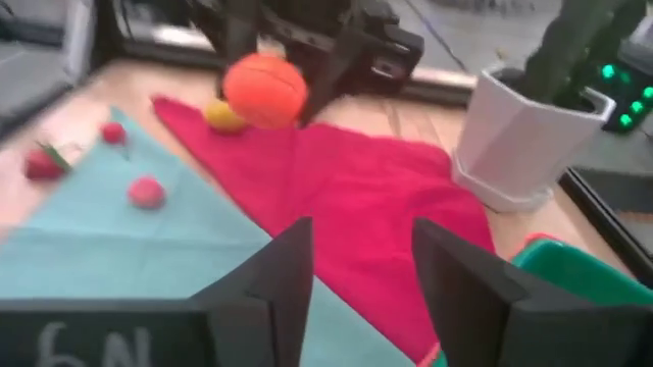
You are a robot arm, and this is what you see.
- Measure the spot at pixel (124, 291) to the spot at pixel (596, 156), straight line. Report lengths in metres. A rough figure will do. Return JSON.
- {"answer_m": 3.09}
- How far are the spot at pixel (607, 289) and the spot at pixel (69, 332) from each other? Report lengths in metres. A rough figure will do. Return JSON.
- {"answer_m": 0.32}
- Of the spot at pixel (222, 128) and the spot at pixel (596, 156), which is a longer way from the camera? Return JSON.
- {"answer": "spot at pixel (596, 156)"}
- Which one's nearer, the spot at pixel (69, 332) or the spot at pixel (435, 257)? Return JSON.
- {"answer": "spot at pixel (69, 332)"}
